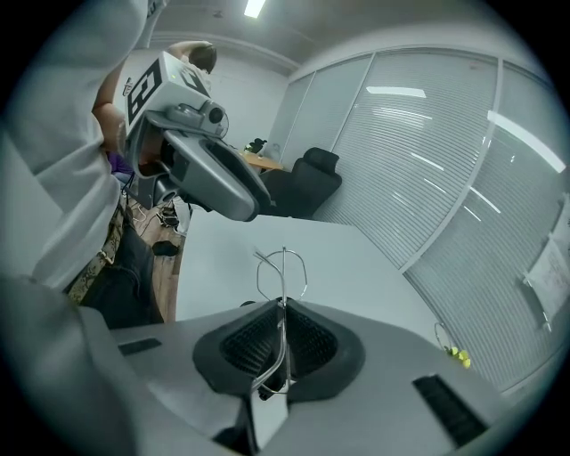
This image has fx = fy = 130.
How do the point at x=196, y=232 and the point at x=293, y=133 compare, which is closer to the camera?
The point at x=196, y=232.
Depth ordering question: the point at x=276, y=223 in front of the point at x=335, y=185 relative to the camera? (yes/no)
Yes.
Could you figure out which of the point at x=208, y=253 and the point at x=313, y=142 is farther away?
The point at x=313, y=142.
